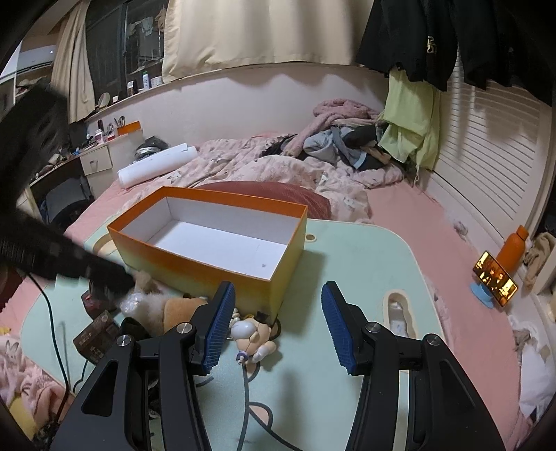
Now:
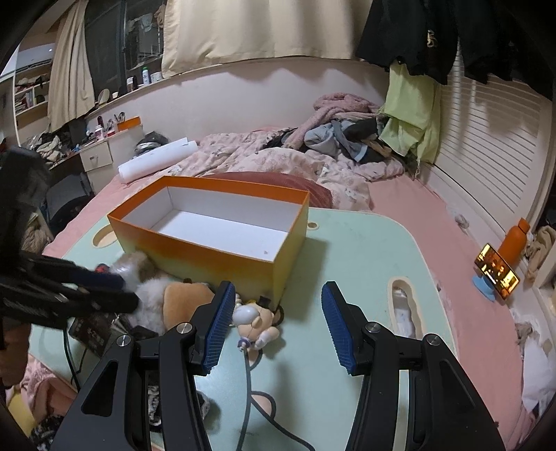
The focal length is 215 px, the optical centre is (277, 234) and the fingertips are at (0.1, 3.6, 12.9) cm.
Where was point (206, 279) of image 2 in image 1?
[205, 293]
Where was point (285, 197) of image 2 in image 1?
[283, 211]
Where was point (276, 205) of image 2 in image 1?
[274, 218]
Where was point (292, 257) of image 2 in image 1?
[290, 270]
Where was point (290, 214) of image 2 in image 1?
[288, 228]
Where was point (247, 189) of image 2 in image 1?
[246, 202]
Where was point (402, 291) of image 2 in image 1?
[398, 304]
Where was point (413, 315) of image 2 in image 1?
[408, 327]
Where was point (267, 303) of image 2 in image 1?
[264, 318]
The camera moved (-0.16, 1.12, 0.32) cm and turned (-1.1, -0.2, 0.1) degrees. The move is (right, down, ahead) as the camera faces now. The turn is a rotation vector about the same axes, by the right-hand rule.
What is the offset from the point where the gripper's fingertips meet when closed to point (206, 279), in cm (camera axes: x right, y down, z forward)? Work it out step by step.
In image 1: (205, 293)
Lens distortion: too large to triangulate
Estimated depth ~ 20.0 cm
Right of the camera ~ -7.0 cm
Down from the camera ~ 4.4 cm
Offset = (right, down, depth) - fingertips = (-7.0, 4.4, 20.0) - (0.1, 3.6, 12.9) = (-7.1, 0.8, 7.1) cm
Is that point where the fingertips would close? no
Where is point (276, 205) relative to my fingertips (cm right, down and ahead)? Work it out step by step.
In image 1: (274, 218)
Lens distortion: small
Without the rotation = (274, 218) rotated by (1.1, 0.2, -0.1) degrees = (275, 214)
Parallax in y = 214 - 205 = 9 px, too small to triangulate
Estimated depth ~ 28.8 cm
Right of the camera = (x - centre x) * depth / focal length = (276 - 277) * 28.8 / 215 = -0.1 cm
Down from the camera = (y - centre y) * depth / focal length = (205 - 234) * 28.8 / 215 = -3.9 cm
Offset = (right, down, depth) - fingertips = (-0.1, -3.9, 28.8) - (0.1, 3.6, 12.9) = (-0.2, -7.5, 15.9) cm
Is that point where the fingertips would close? no
